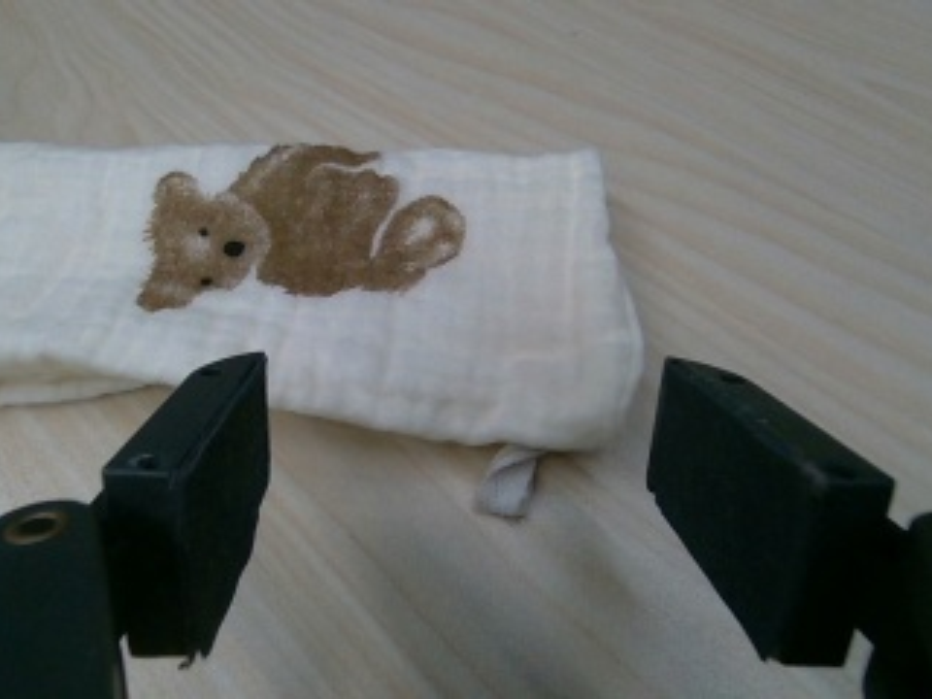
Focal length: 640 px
Need the small tag's length. Answer in a sentence.

The longest measurement of the small tag is around 15mm.

Where along the depth axis is the small tag, counting from the camera? Answer in a sentence.

The camera sees the small tag at a depth of 130mm.

